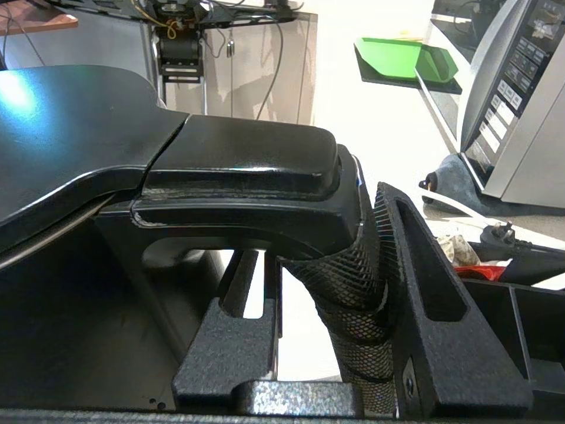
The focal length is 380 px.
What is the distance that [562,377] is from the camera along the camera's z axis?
0.305m

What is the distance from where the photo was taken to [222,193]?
0.076m

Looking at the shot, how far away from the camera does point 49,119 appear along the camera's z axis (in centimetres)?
9.3

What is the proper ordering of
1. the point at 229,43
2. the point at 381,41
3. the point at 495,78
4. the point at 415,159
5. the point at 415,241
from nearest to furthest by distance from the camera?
the point at 415,241, the point at 495,78, the point at 415,159, the point at 381,41, the point at 229,43

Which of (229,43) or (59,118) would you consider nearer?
(59,118)

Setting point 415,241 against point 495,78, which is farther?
point 495,78

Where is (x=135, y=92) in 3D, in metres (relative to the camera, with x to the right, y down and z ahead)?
(-0.038, -0.031, 0.102)

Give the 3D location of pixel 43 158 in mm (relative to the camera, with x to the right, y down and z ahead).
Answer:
(-49, -11, 82)

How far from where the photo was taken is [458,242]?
0.297m

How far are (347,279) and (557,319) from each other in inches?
12.26

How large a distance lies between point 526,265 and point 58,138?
0.342 m

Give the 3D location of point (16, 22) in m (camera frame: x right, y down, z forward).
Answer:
(-0.687, -0.492, 1.035)

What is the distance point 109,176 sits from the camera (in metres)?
0.078

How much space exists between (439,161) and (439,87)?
17.3 centimetres

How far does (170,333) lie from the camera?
0.369 ft

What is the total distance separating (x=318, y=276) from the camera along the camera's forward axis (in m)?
0.086

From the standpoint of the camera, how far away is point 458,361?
68 millimetres

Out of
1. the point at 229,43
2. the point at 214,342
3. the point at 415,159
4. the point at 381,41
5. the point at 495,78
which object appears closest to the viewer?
the point at 214,342

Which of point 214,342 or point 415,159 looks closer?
point 214,342

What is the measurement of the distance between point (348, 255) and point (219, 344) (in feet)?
0.103

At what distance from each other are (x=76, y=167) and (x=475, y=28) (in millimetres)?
617

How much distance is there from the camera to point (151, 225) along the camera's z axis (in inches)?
3.15

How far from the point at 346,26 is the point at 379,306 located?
1178 mm
